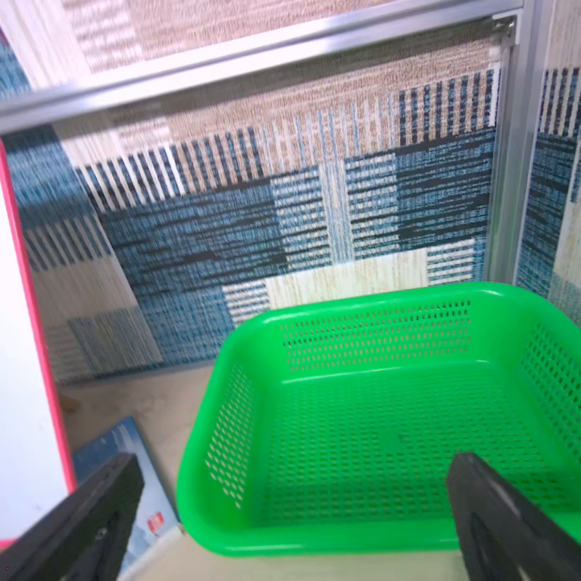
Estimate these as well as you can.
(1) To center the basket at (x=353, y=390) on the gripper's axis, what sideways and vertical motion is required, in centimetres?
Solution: Move the gripper 7.4 centimetres to the right and 21.4 centimetres down.
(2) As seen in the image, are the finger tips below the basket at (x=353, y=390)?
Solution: Yes.
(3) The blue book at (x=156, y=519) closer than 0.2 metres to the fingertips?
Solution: No.
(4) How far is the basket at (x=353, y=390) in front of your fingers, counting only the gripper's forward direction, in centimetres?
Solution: Roughly 26.4 centimetres ahead of the tips.
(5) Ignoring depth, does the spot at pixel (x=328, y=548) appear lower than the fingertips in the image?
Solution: Yes.
